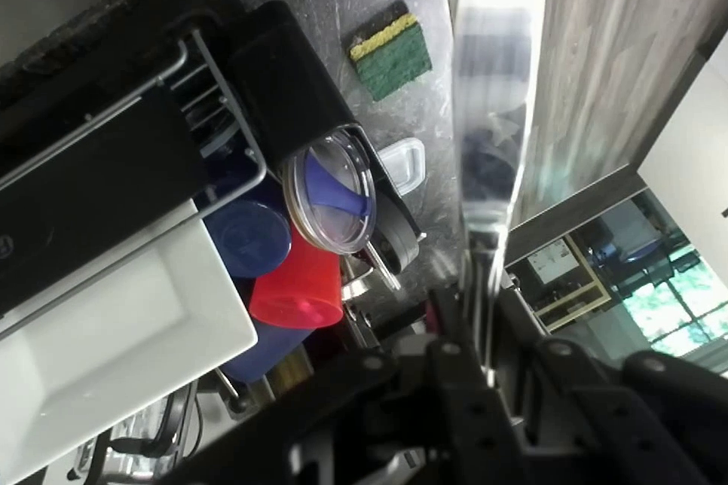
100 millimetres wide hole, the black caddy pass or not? yes
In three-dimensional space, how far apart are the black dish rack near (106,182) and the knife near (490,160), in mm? 284
